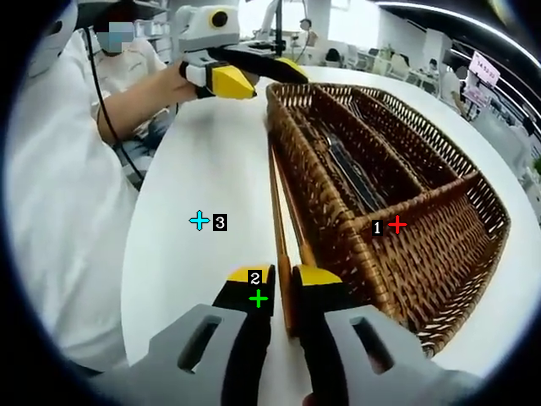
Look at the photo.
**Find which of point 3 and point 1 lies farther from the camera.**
Point 3.

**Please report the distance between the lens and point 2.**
~6.9 centimetres.

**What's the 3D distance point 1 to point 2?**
~12.1 centimetres.

